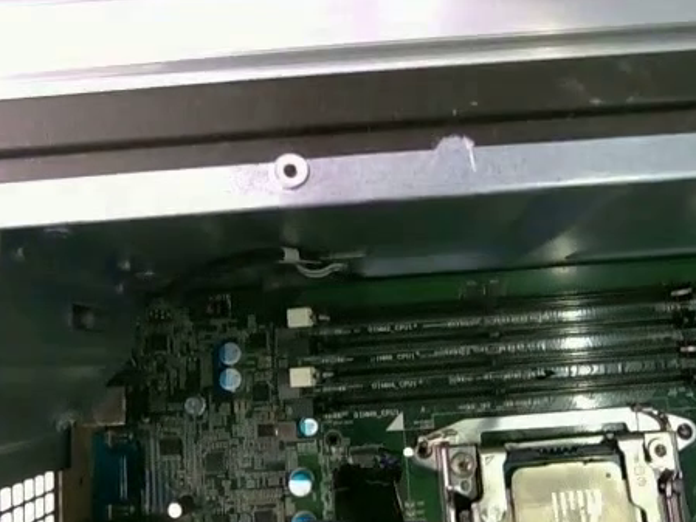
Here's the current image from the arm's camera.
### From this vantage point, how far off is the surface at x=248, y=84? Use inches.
3.4 inches.

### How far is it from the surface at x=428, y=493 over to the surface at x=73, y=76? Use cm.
22.6 centimetres.

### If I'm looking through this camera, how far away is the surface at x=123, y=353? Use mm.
175 millimetres.

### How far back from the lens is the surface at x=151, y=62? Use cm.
26.4 centimetres.

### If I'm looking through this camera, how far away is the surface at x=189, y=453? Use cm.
22.5 centimetres.

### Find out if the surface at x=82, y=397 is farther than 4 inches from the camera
Yes.

